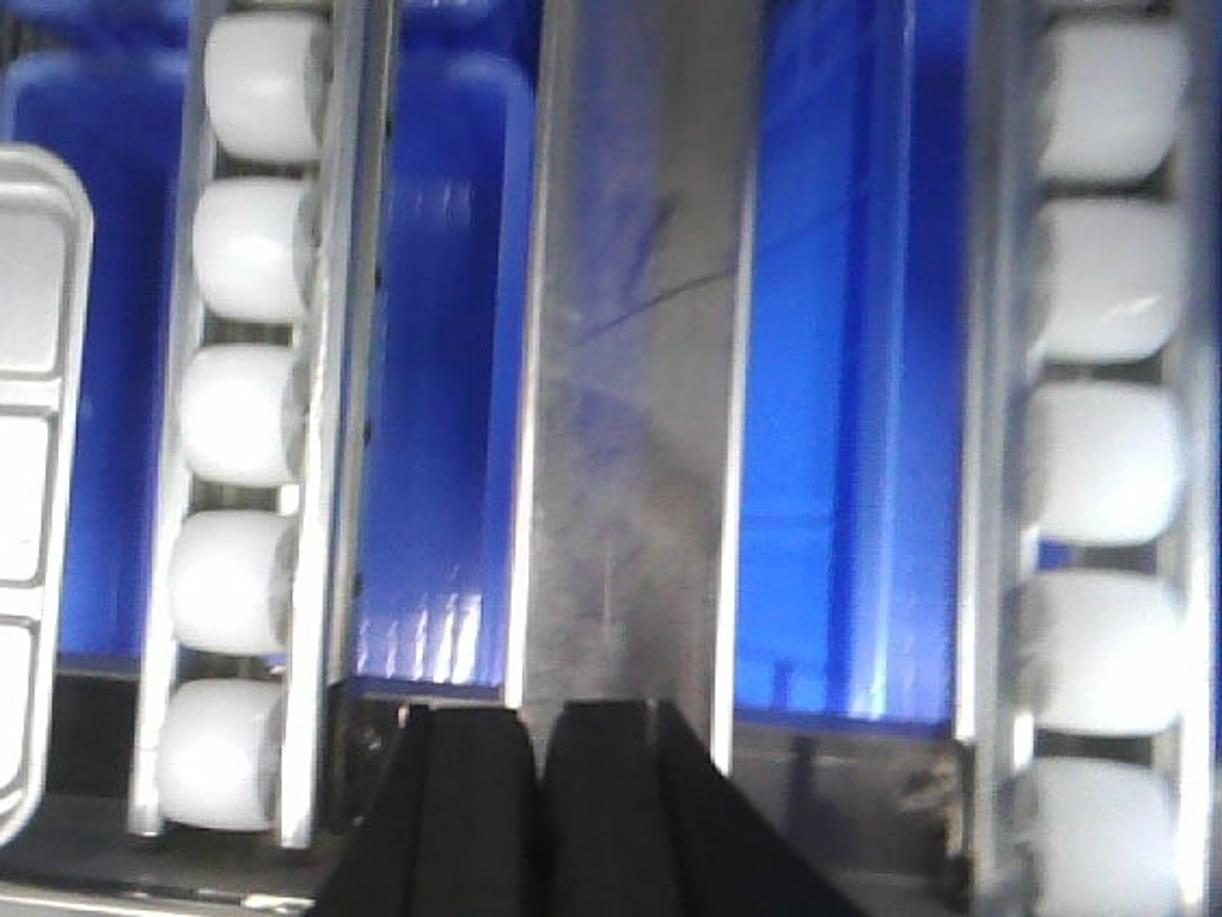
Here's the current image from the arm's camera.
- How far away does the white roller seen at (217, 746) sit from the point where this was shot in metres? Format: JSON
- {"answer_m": 0.217}
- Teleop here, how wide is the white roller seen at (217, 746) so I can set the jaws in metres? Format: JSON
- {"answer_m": 0.026}
